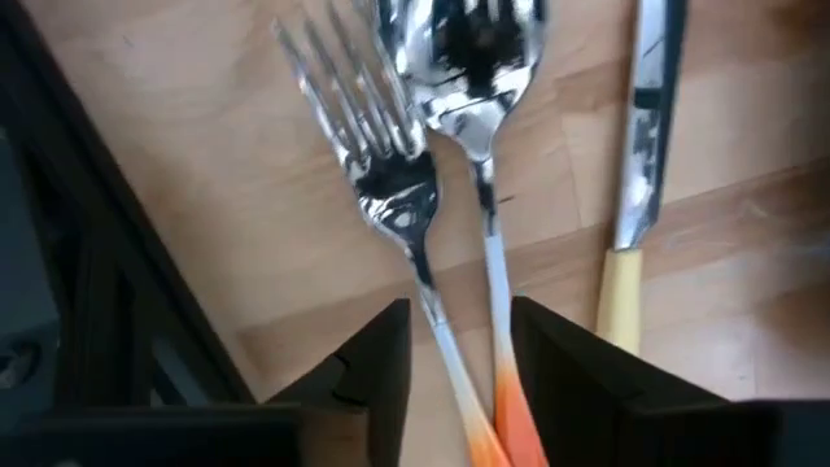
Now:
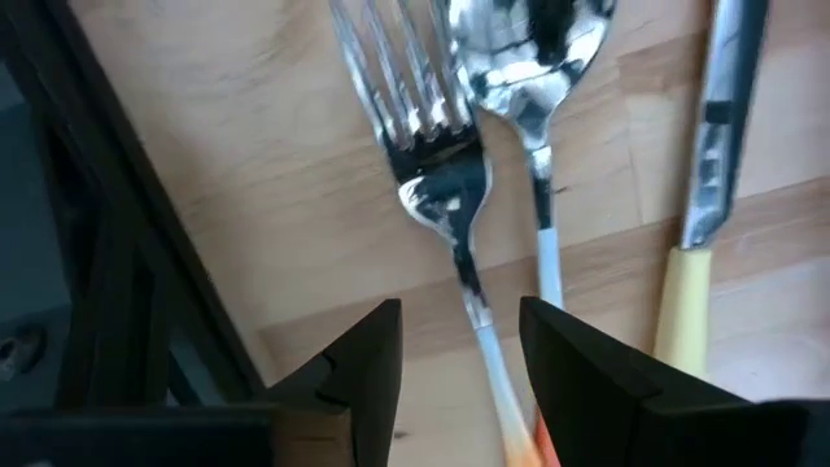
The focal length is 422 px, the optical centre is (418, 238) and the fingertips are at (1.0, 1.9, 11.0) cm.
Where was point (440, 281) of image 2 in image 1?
[400, 282]
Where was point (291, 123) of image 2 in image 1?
[259, 145]
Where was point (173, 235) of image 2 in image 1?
[151, 249]
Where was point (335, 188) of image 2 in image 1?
[302, 202]
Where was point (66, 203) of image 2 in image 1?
[50, 225]
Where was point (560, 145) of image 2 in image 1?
[505, 159]
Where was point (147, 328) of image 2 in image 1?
[132, 337]
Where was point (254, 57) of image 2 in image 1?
[220, 85]
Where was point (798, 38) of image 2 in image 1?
[711, 64]
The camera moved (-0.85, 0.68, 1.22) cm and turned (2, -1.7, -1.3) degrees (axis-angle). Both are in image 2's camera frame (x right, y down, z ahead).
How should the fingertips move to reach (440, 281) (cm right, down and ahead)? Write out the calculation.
Match in image 1: (400, 282)
Lens distortion: small
Without the rotation = (400, 282) rotated by (-2, 1.7, 1.3) degrees = (411, 297)
Shift in x = 411 - 440 = -29 px
Pixels from centre = 411 - 418 = -7 px
Depth = (focal length * move right - pixels from centre * move ahead) / shift = (422 * (-0.85) - (-7) * 1.22) / (-29) = (-358.7 - (-8.54)) / (-29) = -350.16 / (-29) = 12.1 cm
Right of the camera = (x - centre x) * depth / focal length = (440 - 418) * 12.1 / 422 = 0.6 cm
Down from the camera = (y - centre y) * depth / focal length = (281 - 238) * 12.1 / 422 = 1.2 cm
From the fingertips = (right, down, depth) - fingertips = (0.6, 1.2, 12.1) - (1.0, 1.9, 11.0) = (-0.4, -0.7, 1.1) cm
Would the fingertips close on that exact spot? maybe
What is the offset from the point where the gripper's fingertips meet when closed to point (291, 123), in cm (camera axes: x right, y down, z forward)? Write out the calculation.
Match in image 1: (259, 145)
Lens distortion: small
Without the rotation = (259, 145) rotated by (-2, 1.7, 1.3) degrees = (276, 158)
Shift in y = 158 - 123 = 35 px
Pixels from centre = 158 - 238 = -80 px
Depth = (focal length * move down - pixels from centre * move ahead) / shift = (422 * 0.68 - (-80) * 1.22) / 35 = (286.96 - (-97.6)) / 35 = 384.56 / 35 = 11.0 cm
Right of the camera = (x - centre x) * depth / focal length = (291 - 418) * 11.0 / 422 = -3.3 cm
Down from the camera = (y - centre y) * depth / focal length = (123 - 238) * 11.0 / 422 = -3.0 cm
From the fingertips = (right, down, depth) - fingertips = (-3.3, -3.0, 11.0) - (1.0, 1.9, 11.0) = (-4.3, -4.9, 0.0) cm
Would the fingertips close on that exact spot? no
